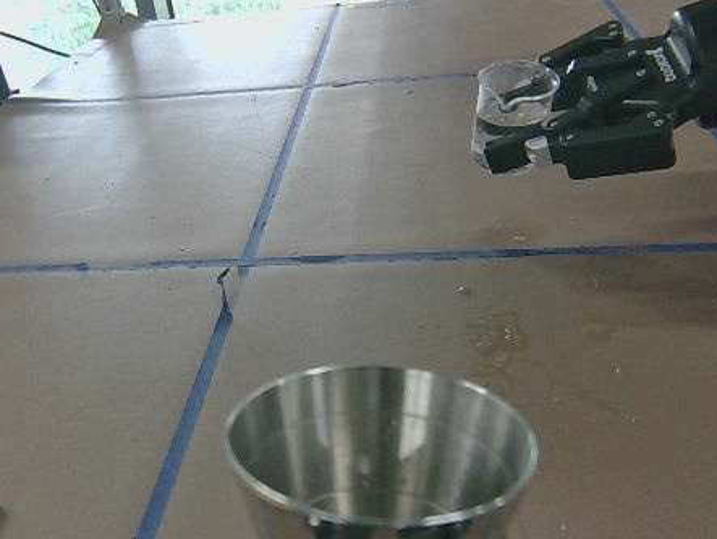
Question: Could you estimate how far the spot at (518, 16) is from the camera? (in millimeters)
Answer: around 1088 millimeters

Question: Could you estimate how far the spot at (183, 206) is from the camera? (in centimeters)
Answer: around 67.0 centimeters

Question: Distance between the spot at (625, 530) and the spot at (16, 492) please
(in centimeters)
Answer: around 31.0 centimeters

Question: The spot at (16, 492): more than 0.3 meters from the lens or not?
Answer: yes

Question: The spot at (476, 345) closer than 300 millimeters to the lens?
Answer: no

